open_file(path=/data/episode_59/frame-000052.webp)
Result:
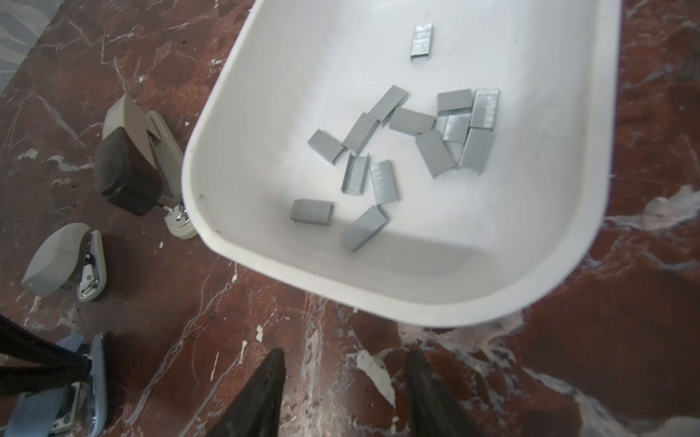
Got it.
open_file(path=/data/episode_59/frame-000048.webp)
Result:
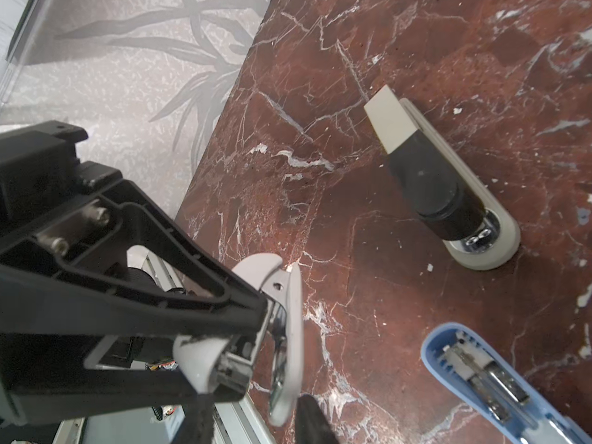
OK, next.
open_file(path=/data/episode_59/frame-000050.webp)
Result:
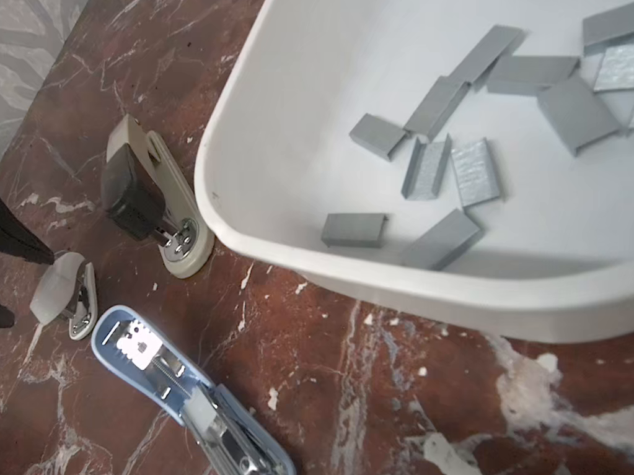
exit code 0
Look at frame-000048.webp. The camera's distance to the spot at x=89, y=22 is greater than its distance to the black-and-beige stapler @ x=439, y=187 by 346mm.
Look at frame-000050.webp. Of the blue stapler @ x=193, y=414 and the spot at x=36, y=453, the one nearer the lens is the blue stapler @ x=193, y=414.
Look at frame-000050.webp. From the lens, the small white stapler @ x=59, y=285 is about 254mm away.
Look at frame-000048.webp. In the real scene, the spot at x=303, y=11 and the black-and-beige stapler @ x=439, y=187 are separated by 448mm, point to point.
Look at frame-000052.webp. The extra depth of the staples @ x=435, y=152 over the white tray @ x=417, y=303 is 75mm.
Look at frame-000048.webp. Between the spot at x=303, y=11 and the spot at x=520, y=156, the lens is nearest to the spot at x=520, y=156.
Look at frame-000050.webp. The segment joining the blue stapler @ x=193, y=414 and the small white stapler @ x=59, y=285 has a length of 150mm.
